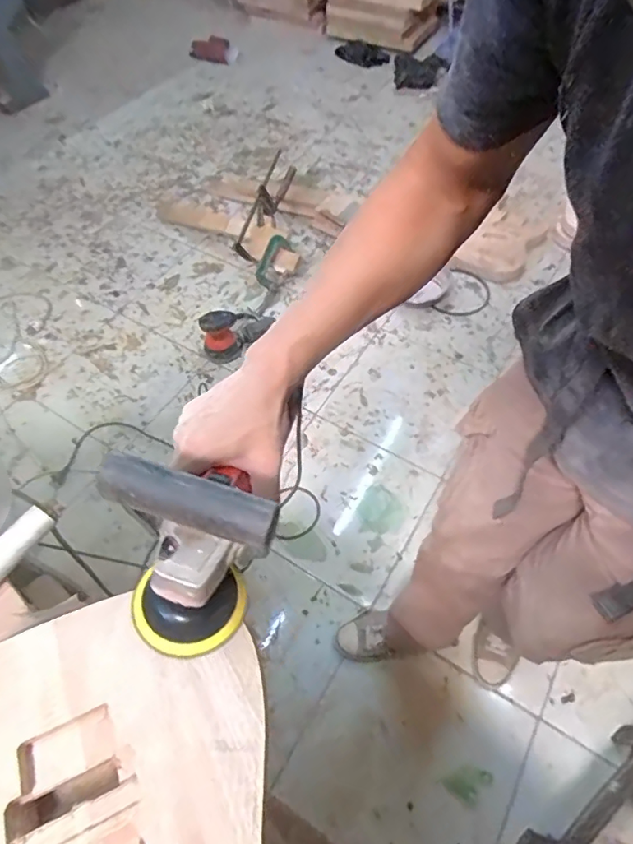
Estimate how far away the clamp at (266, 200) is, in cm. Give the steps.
Edges: (281, 150), (235, 252)
True span ≈ 38.2 cm
Span in the image = √((281 - 235)² + (252 - 150)²) = 112 px
Focal length ≈ 500 px
Depth = focal length × true span / span in the image = 500 × 38.2 / 112 = 170.5 cm
